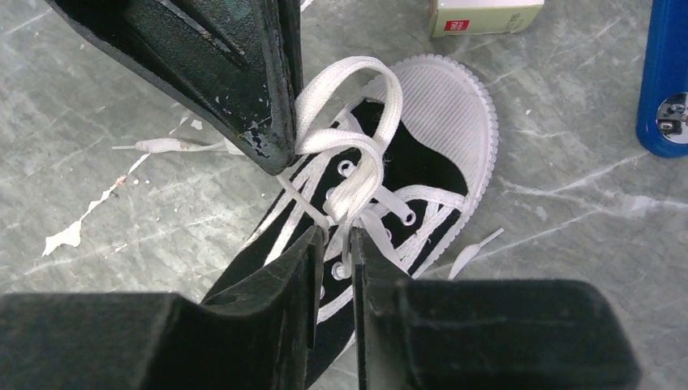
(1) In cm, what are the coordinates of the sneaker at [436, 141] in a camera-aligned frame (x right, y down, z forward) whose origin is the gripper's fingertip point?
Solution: (5.0, -4.5, 3.3)
